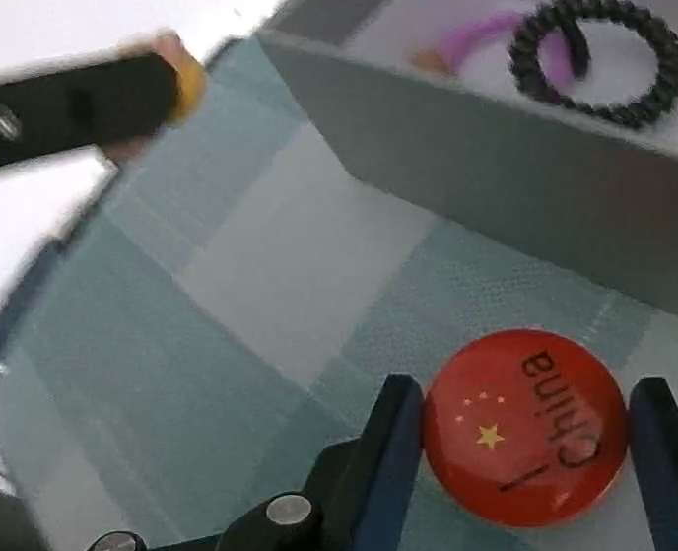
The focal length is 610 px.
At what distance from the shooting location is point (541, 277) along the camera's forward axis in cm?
15.1

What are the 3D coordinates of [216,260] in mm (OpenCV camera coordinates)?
(-44, -5, 212)

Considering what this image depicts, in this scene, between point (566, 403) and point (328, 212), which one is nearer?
point (566, 403)

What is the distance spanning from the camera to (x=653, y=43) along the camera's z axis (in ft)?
0.503

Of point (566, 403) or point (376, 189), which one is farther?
point (376, 189)

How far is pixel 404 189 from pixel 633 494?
0.106 meters

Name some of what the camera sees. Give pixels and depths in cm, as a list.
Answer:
- badge (525, 426): 11.4 cm

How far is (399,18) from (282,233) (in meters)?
0.080

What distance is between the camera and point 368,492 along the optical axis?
8.6cm

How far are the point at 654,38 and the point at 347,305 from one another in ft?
0.399

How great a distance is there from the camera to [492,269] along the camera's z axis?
159 mm

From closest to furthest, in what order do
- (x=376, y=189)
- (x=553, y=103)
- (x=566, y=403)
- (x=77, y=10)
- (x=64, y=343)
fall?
(x=566, y=403) → (x=553, y=103) → (x=376, y=189) → (x=64, y=343) → (x=77, y=10)

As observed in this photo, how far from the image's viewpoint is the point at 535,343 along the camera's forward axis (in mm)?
123

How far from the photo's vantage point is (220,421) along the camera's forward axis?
17.9 centimetres

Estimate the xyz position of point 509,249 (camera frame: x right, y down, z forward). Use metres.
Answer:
(0.046, -0.007, 0.160)

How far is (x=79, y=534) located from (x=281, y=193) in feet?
0.464

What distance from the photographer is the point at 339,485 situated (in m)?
0.089

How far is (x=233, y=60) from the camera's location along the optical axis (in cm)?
27.2
